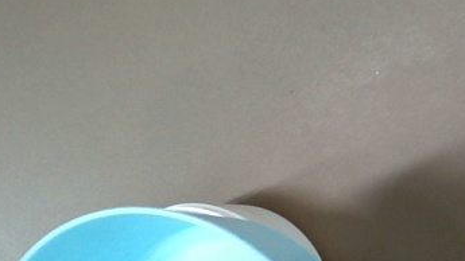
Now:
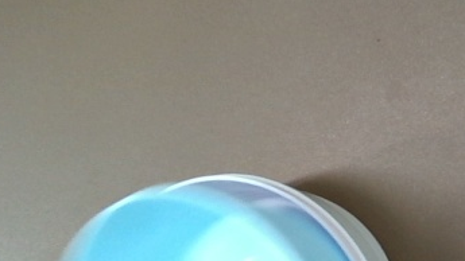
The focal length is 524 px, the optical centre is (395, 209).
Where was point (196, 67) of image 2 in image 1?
[152, 115]
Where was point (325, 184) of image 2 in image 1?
[262, 205]
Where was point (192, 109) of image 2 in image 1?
[153, 149]
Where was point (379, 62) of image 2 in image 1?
[292, 109]
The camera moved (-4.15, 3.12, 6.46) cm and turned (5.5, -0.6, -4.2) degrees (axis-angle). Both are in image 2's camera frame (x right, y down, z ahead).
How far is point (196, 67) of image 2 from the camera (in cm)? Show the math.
Match in image 1: (152, 115)
Lens distortion: small
Corrected for the turn = (152, 115) rotated by (-5.5, 0.6, 4.2) degrees = (168, 150)
Parallax in y = 150 - 67 = 83 px
Pixels from centre = 150 - 209 = -59 px
Depth = (focal length * move down - pixels from centre * move ahead) / parallax = (524 * 3.12 - (-59) * 6.46) / 83 = (1634.88 - (-381.14)) / 83 = 2016.02 / 83 = 24.3 cm
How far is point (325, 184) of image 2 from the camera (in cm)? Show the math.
Match in image 1: (262, 205)
Lens distortion: small
Corrected for the turn = (262, 205) rotated by (-5.5, 0.6, 4.2) degrees = (266, 246)
Parallax in y = 246 - 184 = 62 px
Pixels from centre = 246 - 209 = 37 px
Depth = (focal length * move down - pixels from centre * move ahead) / parallax = (524 * 3.12 - 37 * 6.46) / 62 = (1634.88 - 239.02) / 62 = 1395.86 / 62 = 22.5 cm
